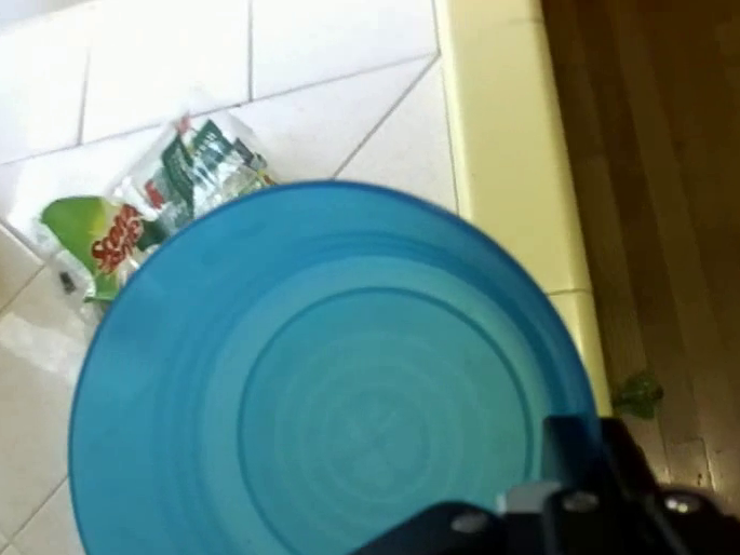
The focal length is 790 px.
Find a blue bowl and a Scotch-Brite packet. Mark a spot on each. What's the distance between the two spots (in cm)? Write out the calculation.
Blue bowl: pixel (331, 365), depth ≈ 18.0 cm
Scotch-Brite packet: pixel (201, 165), depth ≈ 41.6 cm
Gap across the image ≈ 14.9 cm
Depth gap = 41.6 − 18.0 = 23.6 cm
Total distance = √(gap across the image² + depth gap²) = √(14.9² + 23.6²) = 27.9 cm
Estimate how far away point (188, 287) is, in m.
0.172
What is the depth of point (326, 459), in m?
0.183
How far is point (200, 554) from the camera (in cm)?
17.8
